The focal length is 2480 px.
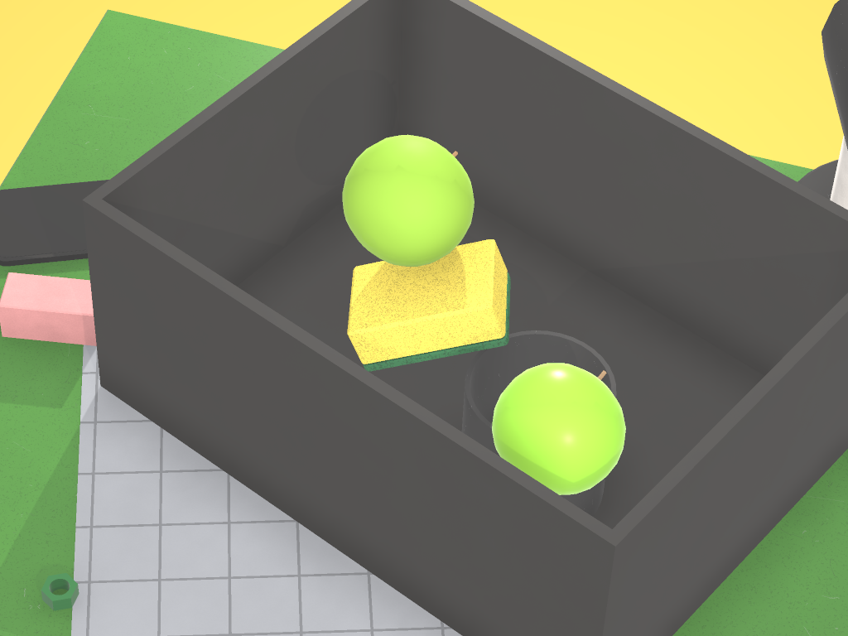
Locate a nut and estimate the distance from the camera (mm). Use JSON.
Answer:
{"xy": [56, 585], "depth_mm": 1501}

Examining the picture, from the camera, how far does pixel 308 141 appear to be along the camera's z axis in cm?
165.6

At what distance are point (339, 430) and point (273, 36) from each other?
1446mm

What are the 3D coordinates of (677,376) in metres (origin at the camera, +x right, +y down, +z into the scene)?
(0.167, 0.039, 1.634)

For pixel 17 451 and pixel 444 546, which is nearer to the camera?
pixel 444 546

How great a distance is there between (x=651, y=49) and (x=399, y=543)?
1.459 meters

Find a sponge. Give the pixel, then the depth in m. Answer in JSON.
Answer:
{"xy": [430, 307], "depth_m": 1.506}

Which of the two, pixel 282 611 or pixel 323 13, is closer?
pixel 282 611

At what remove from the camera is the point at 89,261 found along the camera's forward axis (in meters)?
1.529

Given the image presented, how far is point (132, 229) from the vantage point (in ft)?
4.842

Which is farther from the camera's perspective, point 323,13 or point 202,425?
point 323,13

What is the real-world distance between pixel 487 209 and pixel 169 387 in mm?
296

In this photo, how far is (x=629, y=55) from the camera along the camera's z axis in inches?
111.42

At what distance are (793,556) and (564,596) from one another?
0.703 ft

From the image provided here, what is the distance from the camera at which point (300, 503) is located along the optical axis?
152.9cm

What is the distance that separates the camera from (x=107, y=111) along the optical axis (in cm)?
179.6

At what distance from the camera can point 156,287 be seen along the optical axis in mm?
1493

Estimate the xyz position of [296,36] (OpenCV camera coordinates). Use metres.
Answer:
(-0.146, -0.323, 2.835)

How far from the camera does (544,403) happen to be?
1.398 m
